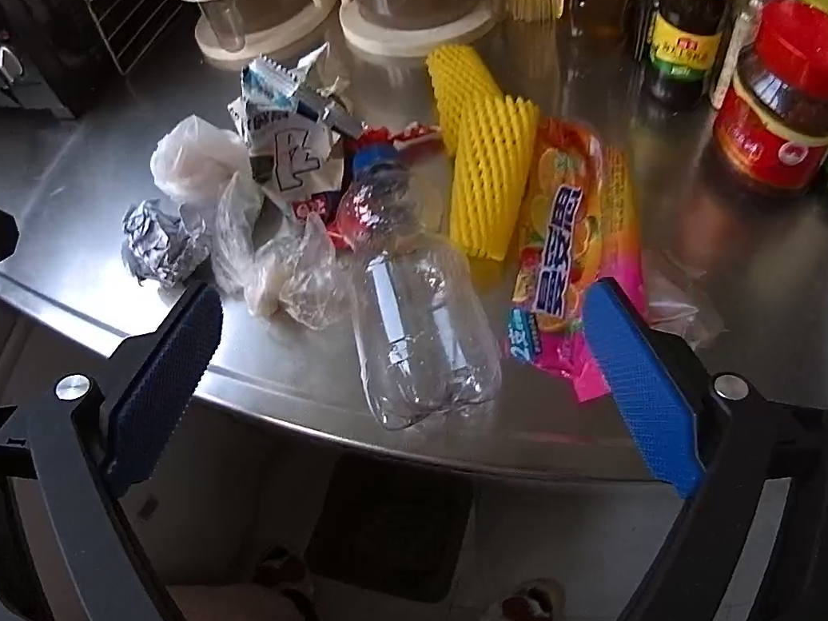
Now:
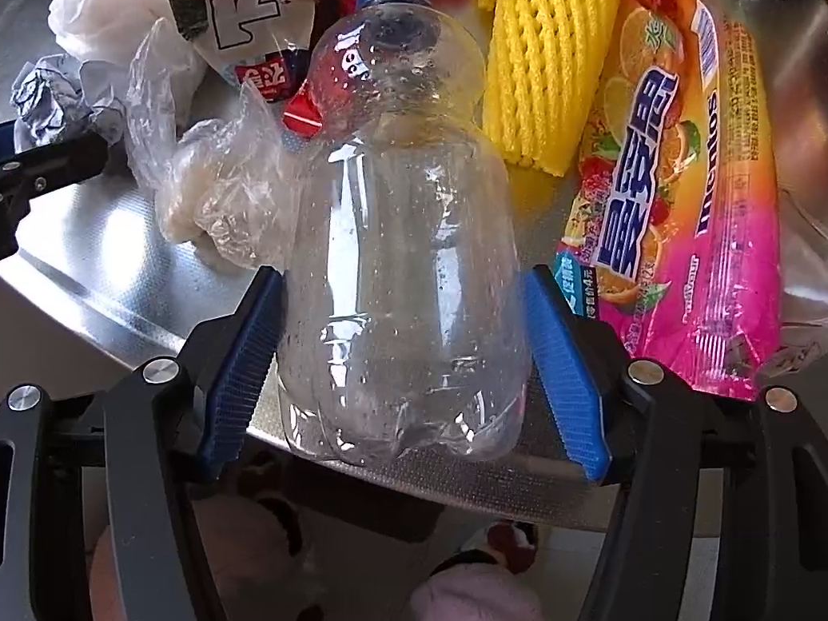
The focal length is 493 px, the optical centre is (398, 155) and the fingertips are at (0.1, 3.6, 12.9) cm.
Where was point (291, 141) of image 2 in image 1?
[336, 249]
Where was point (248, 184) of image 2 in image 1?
[317, 274]
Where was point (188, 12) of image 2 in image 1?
[261, 166]
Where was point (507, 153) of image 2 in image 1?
[467, 249]
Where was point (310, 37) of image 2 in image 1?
[341, 183]
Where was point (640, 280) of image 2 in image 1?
[566, 317]
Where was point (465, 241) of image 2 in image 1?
[450, 304]
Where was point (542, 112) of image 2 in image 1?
[484, 223]
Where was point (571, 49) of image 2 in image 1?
[500, 183]
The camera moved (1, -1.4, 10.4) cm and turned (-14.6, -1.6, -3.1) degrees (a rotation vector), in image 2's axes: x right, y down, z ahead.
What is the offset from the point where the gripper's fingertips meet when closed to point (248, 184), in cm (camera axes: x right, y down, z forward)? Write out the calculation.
In image 1: (317, 274)
Lens distortion: small
Corrected for the turn = (317, 274) rotated by (14.6, 1.6, 3.1) degrees = (330, 142)
Parallax in x = 330 - 248 = 82 px
Pixels from centre = 330 - 398 = -68 px
Depth = (focal length · move right - pixels from centre · move ahead) / parallax = (493 · 1 - (-68) · 10.4) / 82 = (493 - (-707.2)) / 82 = 1200.2 / 82 = 14.6 cm
Right of the camera ≈ -4.6 cm
Down from the camera ≈ 0.9 cm
Offset = (right, down, depth) - fingertips = (-4.6, 0.9, 14.6) - (0.1, 3.6, 12.9) = (-4.7, -2.7, 1.7) cm
Would the fingertips close on that exact spot? no
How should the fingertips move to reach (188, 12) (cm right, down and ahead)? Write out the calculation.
In image 1: (261, 166)
Lens distortion: too large to triangulate
Estimated depth ≈ 17.1 cm
Right of the camera ≈ -8.1 cm
Down from the camera ≈ -5.5 cm
Offset = (right, down, depth) - fingertips = (-8.1, -5.5, 17.1) - (0.1, 3.6, 12.9) = (-8.2, -9.1, 4.2) cm
Would the fingertips close on that exact spot? no
